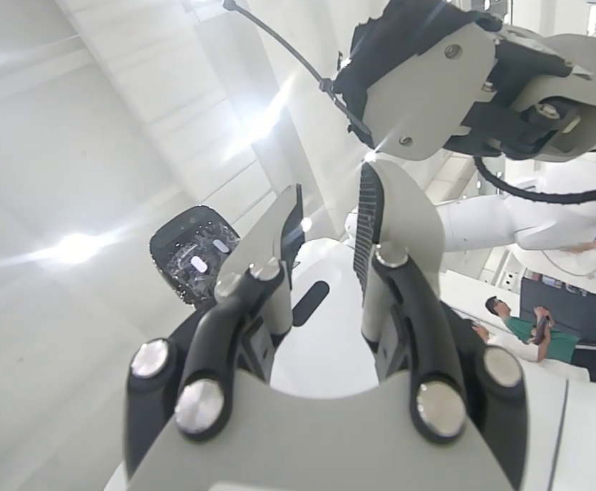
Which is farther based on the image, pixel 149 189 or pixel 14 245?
pixel 149 189

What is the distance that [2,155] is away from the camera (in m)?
2.106

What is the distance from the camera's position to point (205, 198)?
300.6cm

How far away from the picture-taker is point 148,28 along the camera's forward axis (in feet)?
6.773

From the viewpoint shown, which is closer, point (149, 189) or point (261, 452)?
point (261, 452)

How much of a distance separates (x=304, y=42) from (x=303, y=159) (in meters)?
1.322

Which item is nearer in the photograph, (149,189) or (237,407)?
(237,407)

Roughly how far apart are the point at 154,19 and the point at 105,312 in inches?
93.69

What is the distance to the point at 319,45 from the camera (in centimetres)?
331.6

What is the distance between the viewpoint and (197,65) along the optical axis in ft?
8.006

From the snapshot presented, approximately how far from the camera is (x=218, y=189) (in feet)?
10.017

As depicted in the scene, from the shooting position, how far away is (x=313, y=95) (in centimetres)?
350.2

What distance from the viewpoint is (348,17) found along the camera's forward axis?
3450 millimetres

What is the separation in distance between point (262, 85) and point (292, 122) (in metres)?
0.520

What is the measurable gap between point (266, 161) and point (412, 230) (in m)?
3.573

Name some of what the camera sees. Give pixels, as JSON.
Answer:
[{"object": "thin black plastic zip tie", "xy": [276, 38]}]

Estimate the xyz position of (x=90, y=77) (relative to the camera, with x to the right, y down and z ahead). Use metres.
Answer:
(-1.500, -1.230, 2.237)

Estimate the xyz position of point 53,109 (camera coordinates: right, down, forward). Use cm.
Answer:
(-167.6, -95.7, 220.1)
